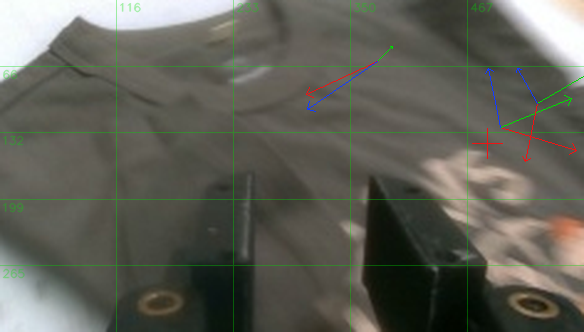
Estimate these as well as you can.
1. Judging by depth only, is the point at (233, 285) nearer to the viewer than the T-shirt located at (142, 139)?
Yes.
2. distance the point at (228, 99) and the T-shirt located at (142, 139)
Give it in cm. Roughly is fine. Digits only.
5
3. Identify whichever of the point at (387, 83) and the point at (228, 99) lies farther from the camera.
point at (387, 83)
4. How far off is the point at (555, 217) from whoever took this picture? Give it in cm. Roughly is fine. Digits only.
26
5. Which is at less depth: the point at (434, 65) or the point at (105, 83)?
point at (105, 83)
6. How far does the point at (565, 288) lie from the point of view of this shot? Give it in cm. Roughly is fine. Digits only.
22
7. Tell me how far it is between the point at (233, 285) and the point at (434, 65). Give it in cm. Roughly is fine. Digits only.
27
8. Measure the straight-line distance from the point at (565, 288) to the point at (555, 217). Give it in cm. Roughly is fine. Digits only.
4
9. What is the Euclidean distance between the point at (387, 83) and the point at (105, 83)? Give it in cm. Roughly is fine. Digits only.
15
